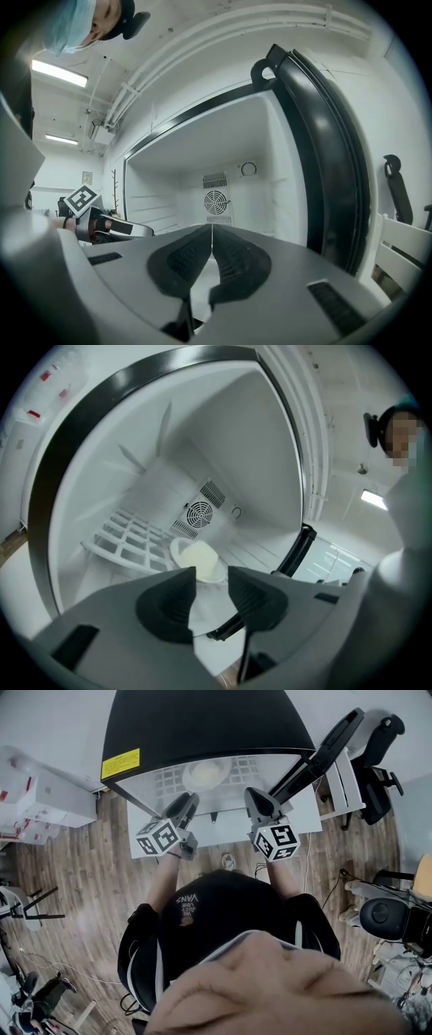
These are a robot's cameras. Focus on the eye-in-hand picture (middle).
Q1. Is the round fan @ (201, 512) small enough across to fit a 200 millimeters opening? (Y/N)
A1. Y

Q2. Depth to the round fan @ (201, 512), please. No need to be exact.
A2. 29 centimeters

